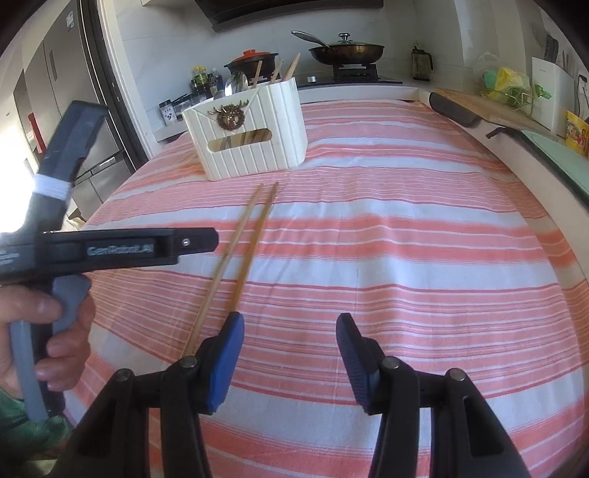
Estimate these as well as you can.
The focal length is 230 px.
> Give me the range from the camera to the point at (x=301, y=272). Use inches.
7.3 inches
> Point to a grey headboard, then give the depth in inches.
Not in the image
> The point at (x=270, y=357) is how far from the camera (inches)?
5.3 inches
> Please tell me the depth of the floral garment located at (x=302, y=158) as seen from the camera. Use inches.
Not in view
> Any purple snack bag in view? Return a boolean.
False
